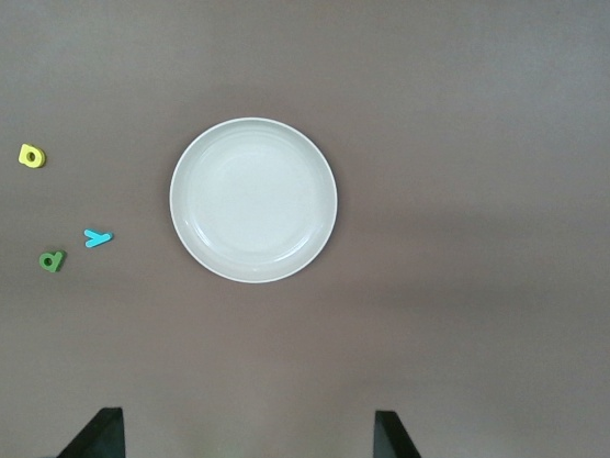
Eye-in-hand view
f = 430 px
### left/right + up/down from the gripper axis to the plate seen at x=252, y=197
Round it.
2 centimeters left, 10 centimeters up.

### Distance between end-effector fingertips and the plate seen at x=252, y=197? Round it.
38 centimeters.

